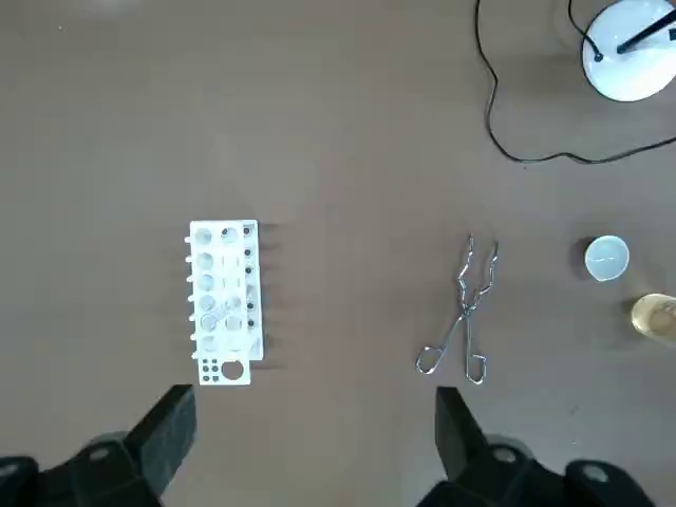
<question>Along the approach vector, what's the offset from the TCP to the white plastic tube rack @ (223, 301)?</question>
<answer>about 15.2 in</answer>
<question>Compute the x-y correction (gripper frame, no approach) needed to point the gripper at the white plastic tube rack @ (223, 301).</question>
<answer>left 6.1 in; down 2.2 in</answer>
